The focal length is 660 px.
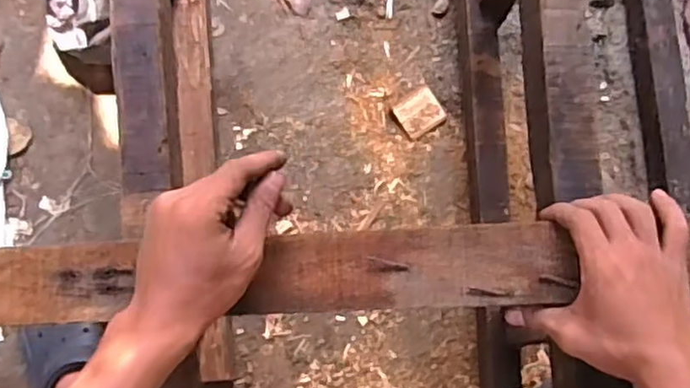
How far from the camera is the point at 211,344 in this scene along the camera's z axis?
2.545ft

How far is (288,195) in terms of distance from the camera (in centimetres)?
87.6

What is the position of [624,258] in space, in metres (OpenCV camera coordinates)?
(0.190, 0.045, 0.438)

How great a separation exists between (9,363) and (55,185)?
233 millimetres

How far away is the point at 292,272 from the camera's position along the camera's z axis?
0.491 metres

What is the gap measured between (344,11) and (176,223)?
0.624 m

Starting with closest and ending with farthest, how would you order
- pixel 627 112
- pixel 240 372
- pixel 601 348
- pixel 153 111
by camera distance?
1. pixel 601 348
2. pixel 153 111
3. pixel 240 372
4. pixel 627 112

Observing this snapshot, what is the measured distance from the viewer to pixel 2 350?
2.685 feet

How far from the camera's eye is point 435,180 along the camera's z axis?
898mm

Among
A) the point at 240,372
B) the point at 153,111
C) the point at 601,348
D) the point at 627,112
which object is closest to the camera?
the point at 601,348

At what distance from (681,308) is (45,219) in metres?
0.749

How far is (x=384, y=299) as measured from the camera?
485 millimetres

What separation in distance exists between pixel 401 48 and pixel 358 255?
1.756ft

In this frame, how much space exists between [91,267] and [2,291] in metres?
0.068

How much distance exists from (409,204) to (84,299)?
479 millimetres

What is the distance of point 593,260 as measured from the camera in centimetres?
44.2

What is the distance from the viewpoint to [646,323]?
421mm

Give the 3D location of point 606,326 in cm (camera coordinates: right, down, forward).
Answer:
(17.7, 9.0, 43.2)

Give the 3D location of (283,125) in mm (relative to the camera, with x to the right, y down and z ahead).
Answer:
(-80, -87, 894)

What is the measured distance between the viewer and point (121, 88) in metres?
0.568

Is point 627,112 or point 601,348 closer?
point 601,348

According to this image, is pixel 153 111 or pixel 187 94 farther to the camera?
pixel 187 94

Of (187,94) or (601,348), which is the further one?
(187,94)
